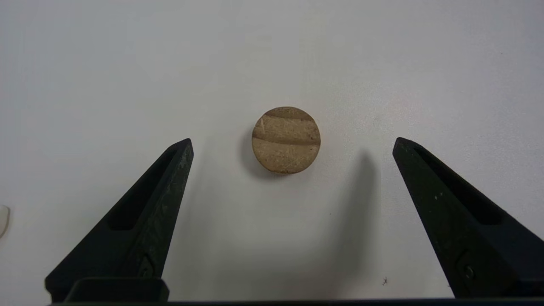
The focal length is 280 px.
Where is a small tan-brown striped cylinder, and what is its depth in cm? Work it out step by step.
Location: (286, 139)
Edge pixels: (252, 140), (320, 140)
Size in the image = 320 − 252 = 68 px
Real size ≈ 3.2 cm
Depth = focal length × real size / size in the image = 280 × 3.2 / 68 = 13.2 cm
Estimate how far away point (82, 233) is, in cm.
15.0
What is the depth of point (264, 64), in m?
0.153
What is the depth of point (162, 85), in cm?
15.5
